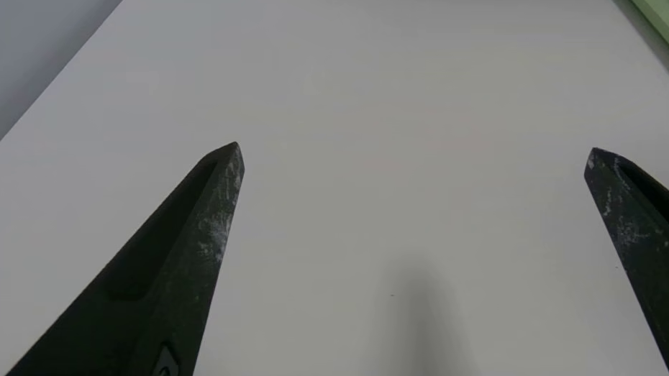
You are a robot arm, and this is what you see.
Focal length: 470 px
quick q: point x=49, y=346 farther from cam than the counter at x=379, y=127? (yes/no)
No
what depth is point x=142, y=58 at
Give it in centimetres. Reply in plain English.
As far as I can tell, point x=142, y=58 is 33.9 cm from the camera.
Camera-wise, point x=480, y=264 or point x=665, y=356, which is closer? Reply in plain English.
In this photo, of point x=480, y=264 and point x=665, y=356, the one closer to the camera is point x=665, y=356.
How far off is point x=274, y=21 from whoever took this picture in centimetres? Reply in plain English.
From the viewpoint of this photo, point x=274, y=21 is 36.3 cm away.
